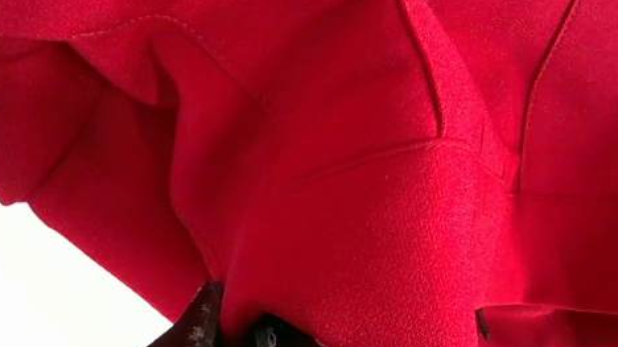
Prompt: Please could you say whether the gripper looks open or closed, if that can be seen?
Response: The fabric hides most of the gripper, so I can't tell for certain whether it is open or closed.

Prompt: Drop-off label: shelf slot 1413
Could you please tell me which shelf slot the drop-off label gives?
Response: The label gives shelf slot 1413.

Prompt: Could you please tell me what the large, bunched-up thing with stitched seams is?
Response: A red fabric item

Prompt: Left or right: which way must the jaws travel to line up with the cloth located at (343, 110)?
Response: Right.

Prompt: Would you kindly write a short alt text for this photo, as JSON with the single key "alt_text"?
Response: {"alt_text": "Close-up of folded red fabric with stitched seams, with dark gripper parts at the bottom edge"}

